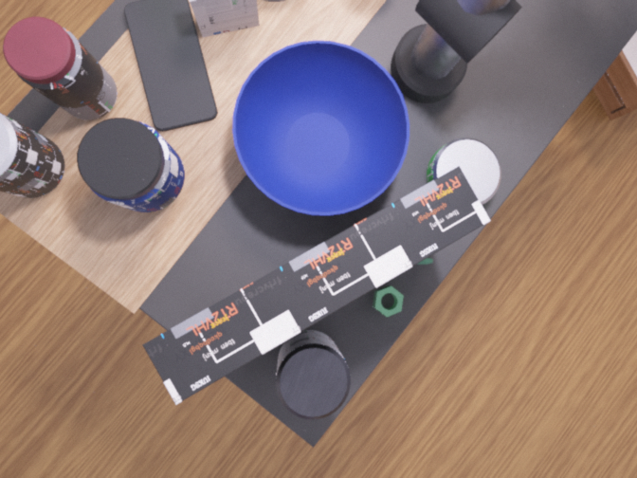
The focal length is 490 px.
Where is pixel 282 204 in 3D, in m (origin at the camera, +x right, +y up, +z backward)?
(-0.037, 0.037, -0.517)

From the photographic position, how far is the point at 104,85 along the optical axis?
54.4 cm

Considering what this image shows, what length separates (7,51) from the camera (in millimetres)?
459

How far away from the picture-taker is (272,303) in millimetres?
403

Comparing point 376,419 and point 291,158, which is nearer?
point 291,158

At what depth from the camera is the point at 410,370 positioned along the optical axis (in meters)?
1.387

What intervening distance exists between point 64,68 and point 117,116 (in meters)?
0.122

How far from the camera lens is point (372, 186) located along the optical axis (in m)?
0.560

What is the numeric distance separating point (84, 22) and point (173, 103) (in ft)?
3.383

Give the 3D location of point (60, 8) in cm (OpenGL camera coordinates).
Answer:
(-71.5, 64.0, -138.1)

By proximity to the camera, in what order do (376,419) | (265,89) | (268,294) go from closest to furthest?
(268,294) < (265,89) < (376,419)

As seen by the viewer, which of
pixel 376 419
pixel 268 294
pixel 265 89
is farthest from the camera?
pixel 376 419

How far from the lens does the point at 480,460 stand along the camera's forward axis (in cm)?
138.5

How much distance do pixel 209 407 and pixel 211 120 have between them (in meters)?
0.979

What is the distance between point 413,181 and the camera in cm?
60.7

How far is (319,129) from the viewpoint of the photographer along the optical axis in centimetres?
59.7

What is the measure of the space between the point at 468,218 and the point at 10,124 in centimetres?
43.6

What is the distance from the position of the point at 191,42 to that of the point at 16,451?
1249 mm

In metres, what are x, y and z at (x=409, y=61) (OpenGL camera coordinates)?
(0.108, 0.212, -0.579)

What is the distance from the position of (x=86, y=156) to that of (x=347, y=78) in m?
0.295

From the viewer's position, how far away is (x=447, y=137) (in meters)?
0.613
